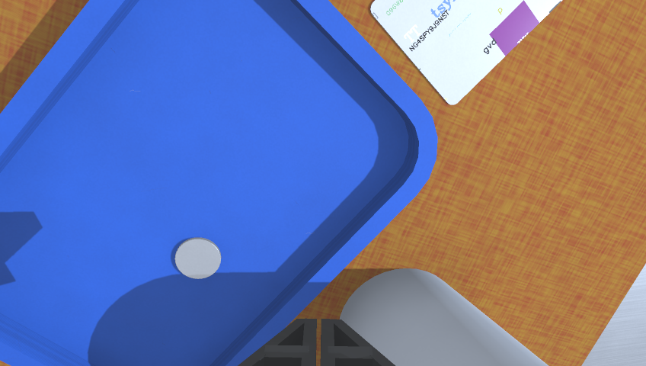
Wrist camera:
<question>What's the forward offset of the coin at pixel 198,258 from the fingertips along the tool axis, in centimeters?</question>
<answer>7.1</answer>
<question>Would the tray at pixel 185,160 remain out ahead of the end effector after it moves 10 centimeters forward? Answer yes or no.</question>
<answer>No</answer>
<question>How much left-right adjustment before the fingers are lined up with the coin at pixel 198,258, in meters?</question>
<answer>left by 0.052</answer>
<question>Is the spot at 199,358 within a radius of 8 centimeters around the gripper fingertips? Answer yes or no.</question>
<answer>No</answer>
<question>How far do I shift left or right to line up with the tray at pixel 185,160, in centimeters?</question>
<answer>left by 5.4</answer>
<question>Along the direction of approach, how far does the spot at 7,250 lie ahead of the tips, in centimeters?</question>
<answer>6.4</answer>
